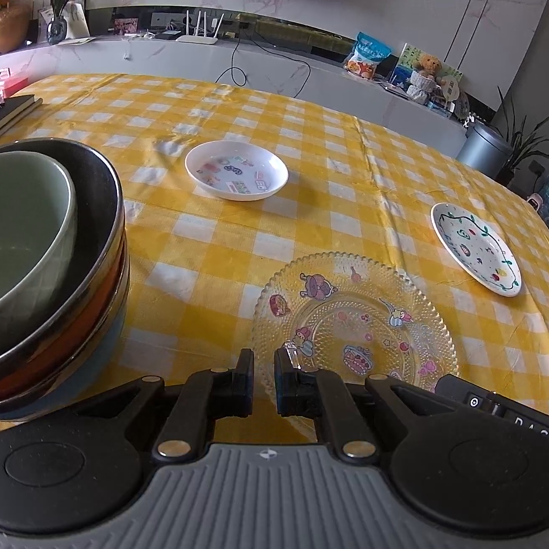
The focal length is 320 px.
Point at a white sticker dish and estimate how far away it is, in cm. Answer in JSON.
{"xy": [237, 175], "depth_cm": 28.8}
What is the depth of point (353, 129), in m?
0.458
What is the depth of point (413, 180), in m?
0.395
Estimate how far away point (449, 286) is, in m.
0.268
